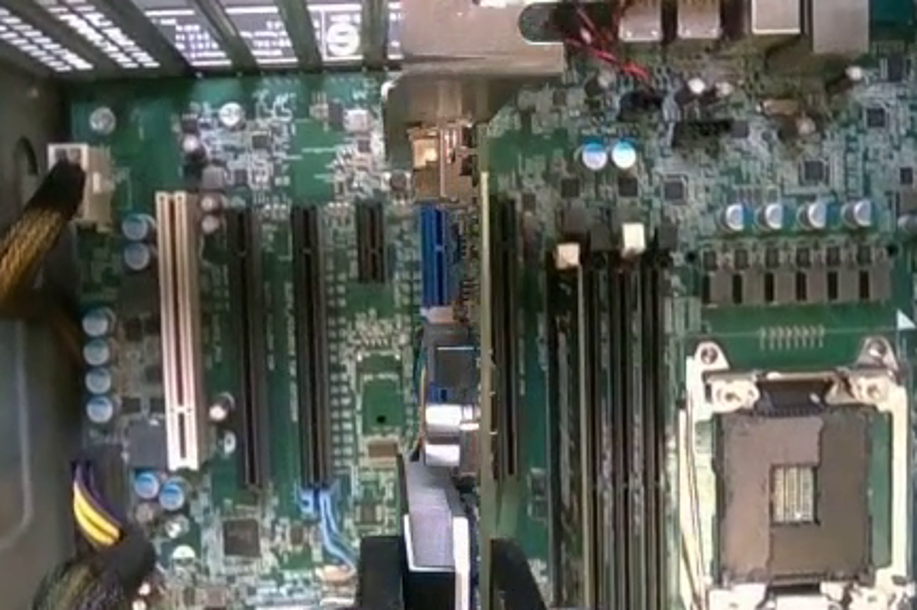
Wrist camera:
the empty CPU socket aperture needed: 4.9 cm
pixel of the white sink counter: not in the image
